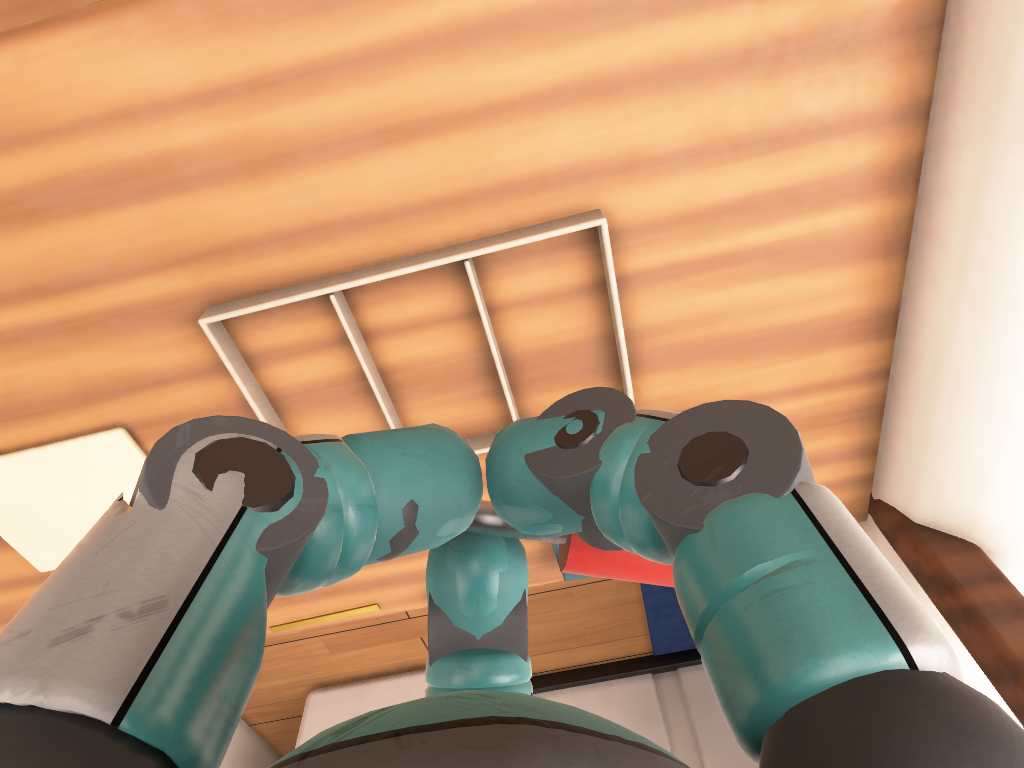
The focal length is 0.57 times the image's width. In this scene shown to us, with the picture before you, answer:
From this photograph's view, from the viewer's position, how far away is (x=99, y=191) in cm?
39.1

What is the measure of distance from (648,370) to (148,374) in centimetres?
40.5

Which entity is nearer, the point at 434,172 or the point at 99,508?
the point at 434,172

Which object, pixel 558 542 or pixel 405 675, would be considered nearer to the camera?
pixel 558 542

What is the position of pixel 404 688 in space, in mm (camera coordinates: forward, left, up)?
(2141, 388, -1100)

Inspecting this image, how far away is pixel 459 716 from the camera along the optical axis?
3.2 cm

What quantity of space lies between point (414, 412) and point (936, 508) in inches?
18.35

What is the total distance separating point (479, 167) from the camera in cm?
39.5

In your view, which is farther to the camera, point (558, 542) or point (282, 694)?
point (282, 694)

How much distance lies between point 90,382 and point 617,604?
188.8 centimetres

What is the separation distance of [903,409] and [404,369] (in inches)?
16.72

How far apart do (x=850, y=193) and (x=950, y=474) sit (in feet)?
0.85

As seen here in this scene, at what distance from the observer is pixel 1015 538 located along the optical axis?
50.5cm

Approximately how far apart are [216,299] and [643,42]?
34.1cm

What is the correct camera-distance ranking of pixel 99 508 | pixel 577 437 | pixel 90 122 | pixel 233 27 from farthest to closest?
pixel 99 508, pixel 90 122, pixel 233 27, pixel 577 437

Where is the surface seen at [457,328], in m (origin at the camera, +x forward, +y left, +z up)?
(0.463, 0.043, 0.043)

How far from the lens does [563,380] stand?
497 mm

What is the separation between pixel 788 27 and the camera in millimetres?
358

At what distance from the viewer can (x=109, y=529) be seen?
0.217 ft

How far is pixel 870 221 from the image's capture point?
431mm

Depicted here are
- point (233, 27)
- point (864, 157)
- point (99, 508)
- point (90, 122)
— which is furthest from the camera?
point (99, 508)

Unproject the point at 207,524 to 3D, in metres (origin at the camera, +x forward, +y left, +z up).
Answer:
(0.068, 0.035, -0.016)

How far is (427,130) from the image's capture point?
380mm
